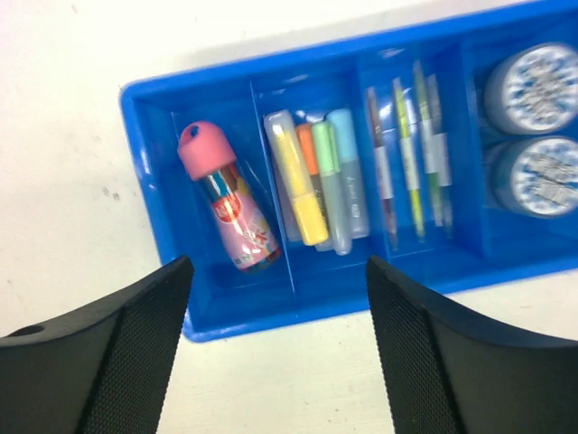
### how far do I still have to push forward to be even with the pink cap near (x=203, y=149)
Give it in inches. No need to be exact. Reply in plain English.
For the fingertips to be even with the pink cap near (x=203, y=149), the arm must advance 6in.

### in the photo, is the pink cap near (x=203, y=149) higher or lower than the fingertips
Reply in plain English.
The pink cap near (x=203, y=149) is higher in the photo.

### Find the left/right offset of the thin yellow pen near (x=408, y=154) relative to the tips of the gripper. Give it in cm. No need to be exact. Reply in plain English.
Centering the tool tip on the thin yellow pen near (x=408, y=154) calls for a sideways translation of 12cm right.

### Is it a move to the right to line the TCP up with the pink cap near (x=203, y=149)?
nope

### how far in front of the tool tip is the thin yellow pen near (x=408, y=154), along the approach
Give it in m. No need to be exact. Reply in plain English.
Looking down the gripper's axis, the fingertips are behind the thin yellow pen near (x=408, y=154) by 0.19m.

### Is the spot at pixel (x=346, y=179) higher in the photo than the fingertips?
Yep.

